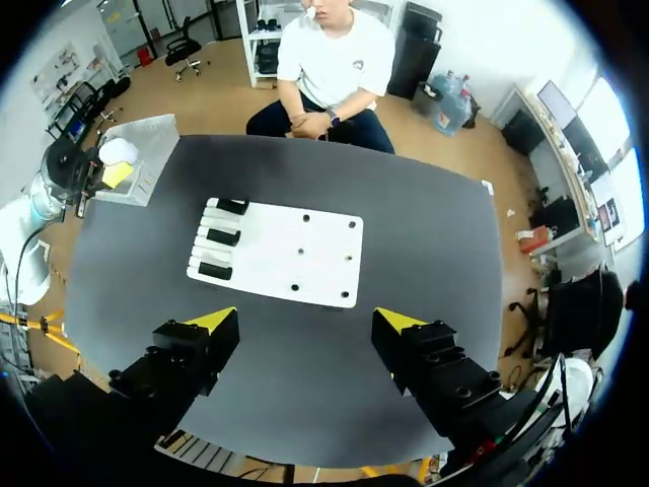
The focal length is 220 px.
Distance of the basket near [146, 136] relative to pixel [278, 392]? Approx. 72.4 centimeters
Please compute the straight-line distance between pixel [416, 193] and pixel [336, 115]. Approx. 45.4 centimeters
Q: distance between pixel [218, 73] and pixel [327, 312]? Approx. 268.0 centimeters
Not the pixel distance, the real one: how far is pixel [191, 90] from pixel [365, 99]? Approx. 208.0 centimeters
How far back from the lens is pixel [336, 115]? Approx. 67.8 centimeters
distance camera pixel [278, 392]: Approx. 28.4 centimeters
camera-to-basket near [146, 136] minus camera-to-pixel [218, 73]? Approx. -130.9 centimeters
